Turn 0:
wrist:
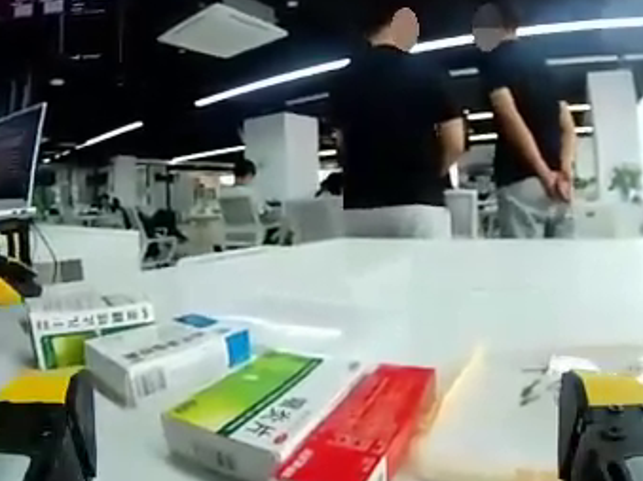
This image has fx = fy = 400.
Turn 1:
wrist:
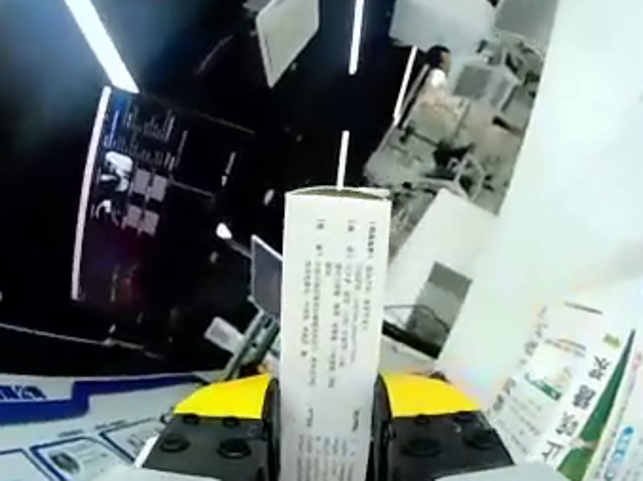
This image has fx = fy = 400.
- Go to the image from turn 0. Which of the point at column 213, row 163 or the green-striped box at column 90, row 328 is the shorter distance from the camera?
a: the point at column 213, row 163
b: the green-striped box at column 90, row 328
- b
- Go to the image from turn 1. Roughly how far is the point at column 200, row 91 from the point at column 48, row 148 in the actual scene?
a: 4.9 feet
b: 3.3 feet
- a
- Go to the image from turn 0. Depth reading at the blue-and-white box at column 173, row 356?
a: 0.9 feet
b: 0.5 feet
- a
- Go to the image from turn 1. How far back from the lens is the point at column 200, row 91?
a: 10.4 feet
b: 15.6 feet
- a
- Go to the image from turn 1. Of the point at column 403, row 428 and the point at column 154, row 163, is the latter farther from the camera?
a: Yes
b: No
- a
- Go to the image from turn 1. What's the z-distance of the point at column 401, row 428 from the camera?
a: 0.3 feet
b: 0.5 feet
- a
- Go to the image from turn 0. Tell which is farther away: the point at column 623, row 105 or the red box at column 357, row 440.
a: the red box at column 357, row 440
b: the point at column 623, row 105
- b
